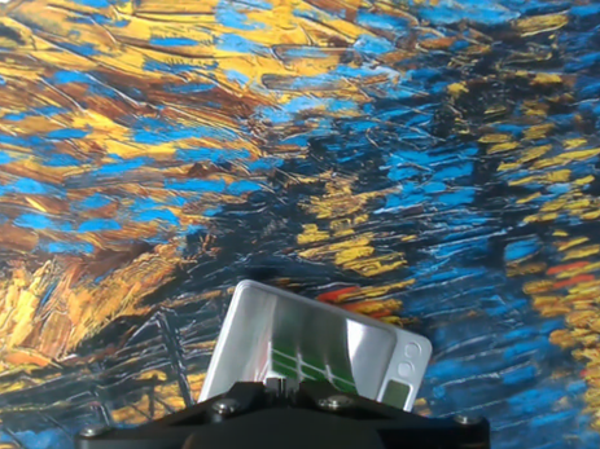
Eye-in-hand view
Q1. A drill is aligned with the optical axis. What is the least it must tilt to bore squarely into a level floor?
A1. 5°

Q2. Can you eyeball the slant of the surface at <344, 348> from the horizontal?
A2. 2°

